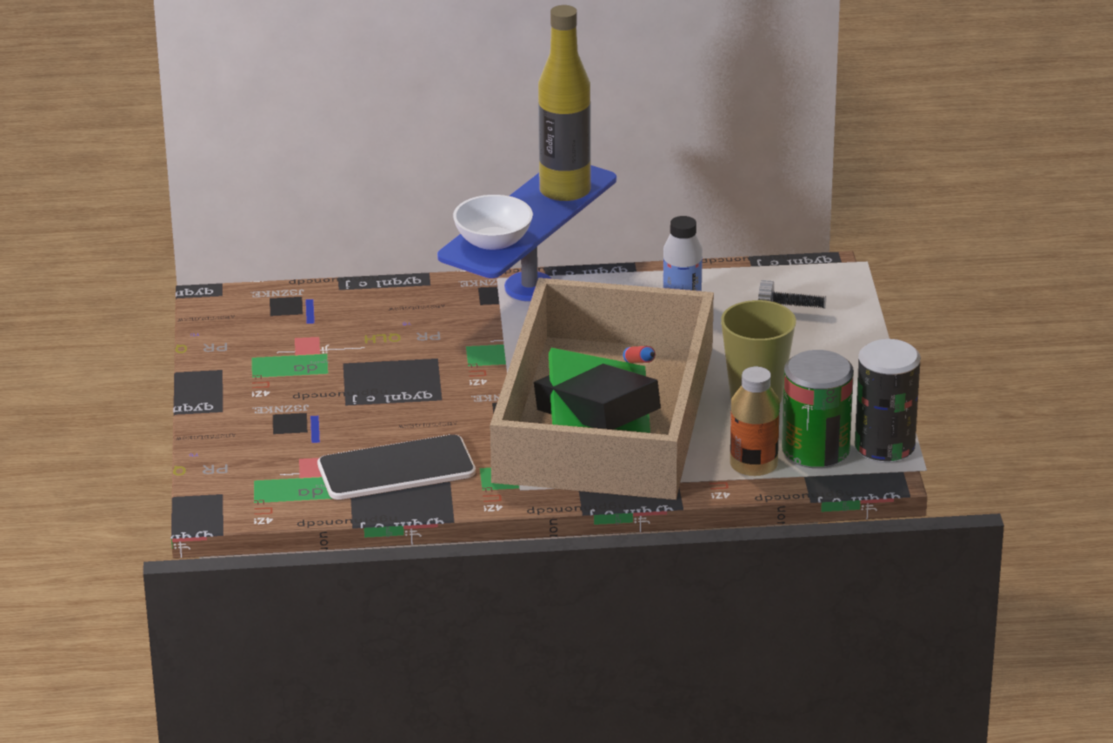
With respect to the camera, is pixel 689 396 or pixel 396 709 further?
pixel 689 396

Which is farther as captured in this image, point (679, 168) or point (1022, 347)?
point (1022, 347)

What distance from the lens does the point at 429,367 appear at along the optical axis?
383.9 centimetres

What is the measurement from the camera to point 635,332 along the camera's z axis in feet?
12.663

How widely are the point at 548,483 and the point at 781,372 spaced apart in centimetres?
29.9

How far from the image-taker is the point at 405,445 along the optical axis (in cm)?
369.4

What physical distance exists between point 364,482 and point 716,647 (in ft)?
1.658

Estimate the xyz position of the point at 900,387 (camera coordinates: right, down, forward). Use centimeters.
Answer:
(36.6, 1.7, 361.6)

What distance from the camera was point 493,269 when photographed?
150.29 inches

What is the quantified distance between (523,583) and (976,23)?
288.3 centimetres

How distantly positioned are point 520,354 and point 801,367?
0.314m

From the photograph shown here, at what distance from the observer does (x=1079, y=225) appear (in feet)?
17.517

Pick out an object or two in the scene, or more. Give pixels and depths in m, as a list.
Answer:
- marker [639,354]: 3.688 m

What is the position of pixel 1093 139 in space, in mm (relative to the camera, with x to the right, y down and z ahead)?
(879, -379, 5568)

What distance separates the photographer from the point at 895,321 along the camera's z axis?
511.0cm

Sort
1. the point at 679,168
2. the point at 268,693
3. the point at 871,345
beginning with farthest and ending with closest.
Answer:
the point at 679,168
the point at 871,345
the point at 268,693

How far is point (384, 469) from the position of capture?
365.7 cm

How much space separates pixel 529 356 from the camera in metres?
3.764
